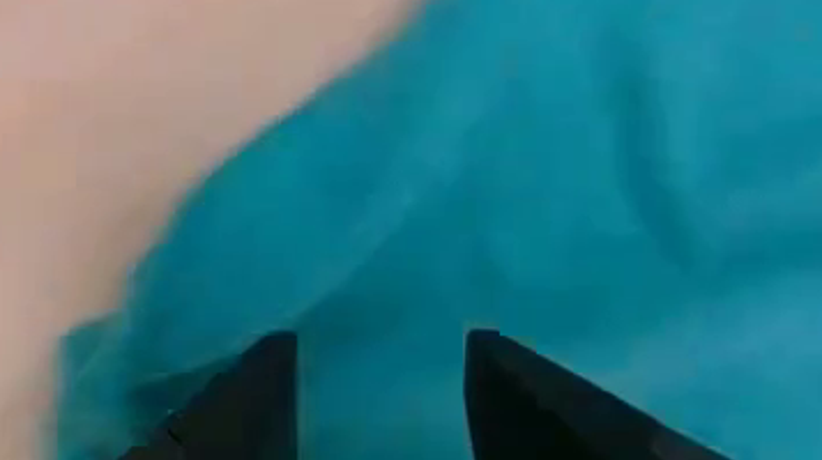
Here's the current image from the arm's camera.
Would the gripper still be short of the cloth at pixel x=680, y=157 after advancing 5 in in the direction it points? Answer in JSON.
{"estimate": false}
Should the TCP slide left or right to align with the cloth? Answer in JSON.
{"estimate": "right"}
